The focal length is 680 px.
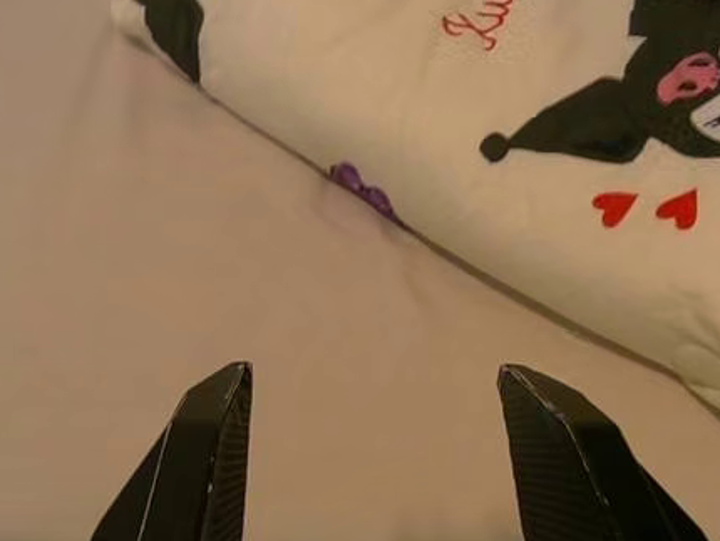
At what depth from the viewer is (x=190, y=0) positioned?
54.3 centimetres

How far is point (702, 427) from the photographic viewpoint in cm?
39.3

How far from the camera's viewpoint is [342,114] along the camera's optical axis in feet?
1.579

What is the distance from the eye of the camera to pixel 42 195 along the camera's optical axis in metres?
0.543

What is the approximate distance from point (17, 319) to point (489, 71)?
1.217ft

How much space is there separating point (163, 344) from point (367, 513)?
0.178 meters

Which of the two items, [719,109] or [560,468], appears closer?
[560,468]

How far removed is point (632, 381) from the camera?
1.355 ft

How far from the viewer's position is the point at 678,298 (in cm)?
36.4

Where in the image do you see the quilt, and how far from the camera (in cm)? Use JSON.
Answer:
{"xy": [590, 121], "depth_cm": 42.0}

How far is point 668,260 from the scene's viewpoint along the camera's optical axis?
0.370 metres

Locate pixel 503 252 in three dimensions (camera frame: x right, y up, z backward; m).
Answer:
(0.086, 0.010, -0.420)

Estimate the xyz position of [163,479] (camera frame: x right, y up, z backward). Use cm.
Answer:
(-2.3, -2.4, -7.7)

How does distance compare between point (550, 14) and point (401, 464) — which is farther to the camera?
point (550, 14)

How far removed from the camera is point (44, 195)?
0.543m

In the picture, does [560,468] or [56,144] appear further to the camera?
[56,144]

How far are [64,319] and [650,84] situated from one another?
41.4 cm
